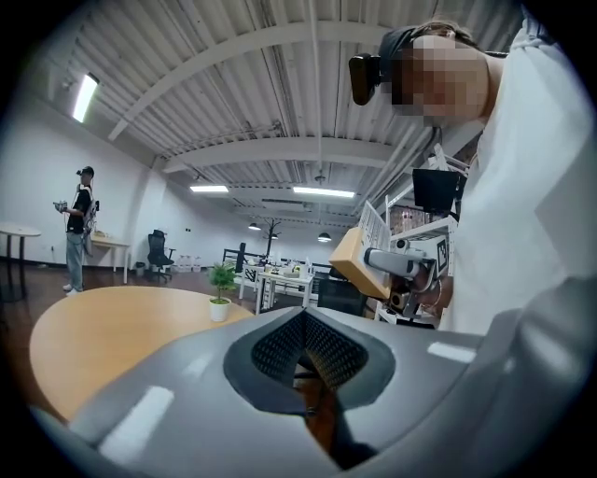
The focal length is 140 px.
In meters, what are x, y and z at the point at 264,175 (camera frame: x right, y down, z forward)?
(-0.961, -1.626, 3.479)

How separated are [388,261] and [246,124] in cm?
269.6

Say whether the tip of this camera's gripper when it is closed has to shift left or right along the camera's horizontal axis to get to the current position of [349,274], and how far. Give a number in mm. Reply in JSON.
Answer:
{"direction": "right", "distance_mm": 59}

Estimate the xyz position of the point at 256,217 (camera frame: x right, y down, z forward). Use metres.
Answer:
(-1.601, -0.713, 4.976)

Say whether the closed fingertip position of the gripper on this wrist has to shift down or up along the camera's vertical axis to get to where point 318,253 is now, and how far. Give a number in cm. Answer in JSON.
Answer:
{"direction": "down", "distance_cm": 49.3}

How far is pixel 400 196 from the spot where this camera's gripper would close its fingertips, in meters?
1.66

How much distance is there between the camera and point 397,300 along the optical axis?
0.688 ft

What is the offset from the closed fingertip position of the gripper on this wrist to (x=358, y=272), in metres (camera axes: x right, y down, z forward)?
(0.068, -0.008, 0.064)

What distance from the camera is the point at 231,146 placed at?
7.280 ft

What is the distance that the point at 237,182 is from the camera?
391.9cm

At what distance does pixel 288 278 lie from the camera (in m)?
2.13

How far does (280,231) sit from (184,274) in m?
3.41

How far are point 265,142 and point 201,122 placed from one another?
119.8cm

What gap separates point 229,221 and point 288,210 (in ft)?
8.09

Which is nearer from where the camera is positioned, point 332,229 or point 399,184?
point 399,184

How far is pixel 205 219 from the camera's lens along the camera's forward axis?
454.5cm

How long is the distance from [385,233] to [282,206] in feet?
14.72

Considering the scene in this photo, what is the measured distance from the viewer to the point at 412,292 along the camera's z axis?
19.9 cm

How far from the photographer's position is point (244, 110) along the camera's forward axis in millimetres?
1570

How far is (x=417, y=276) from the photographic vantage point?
0.19m

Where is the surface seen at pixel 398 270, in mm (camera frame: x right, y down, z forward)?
(142, 48, 178)

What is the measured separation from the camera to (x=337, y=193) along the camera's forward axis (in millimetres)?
2646

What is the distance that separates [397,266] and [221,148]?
10.505ft

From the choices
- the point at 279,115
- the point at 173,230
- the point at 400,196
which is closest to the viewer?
the point at 400,196

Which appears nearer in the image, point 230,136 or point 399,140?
point 399,140

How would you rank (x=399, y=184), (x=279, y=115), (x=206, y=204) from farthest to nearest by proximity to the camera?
(x=206, y=204)
(x=399, y=184)
(x=279, y=115)

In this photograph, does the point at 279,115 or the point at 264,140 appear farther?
the point at 264,140
